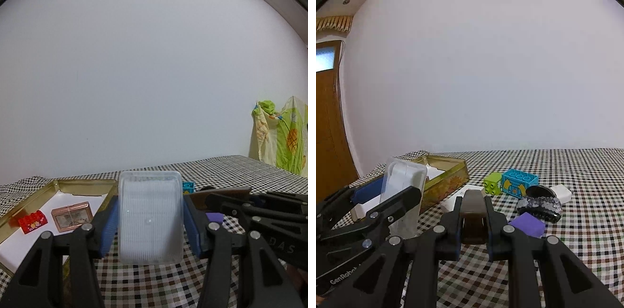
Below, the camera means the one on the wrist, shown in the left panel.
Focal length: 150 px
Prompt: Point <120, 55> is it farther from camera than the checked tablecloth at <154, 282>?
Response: yes

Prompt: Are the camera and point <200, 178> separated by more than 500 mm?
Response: no

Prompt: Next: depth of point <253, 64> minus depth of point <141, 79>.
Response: 89 mm

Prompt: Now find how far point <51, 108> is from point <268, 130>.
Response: 951 mm

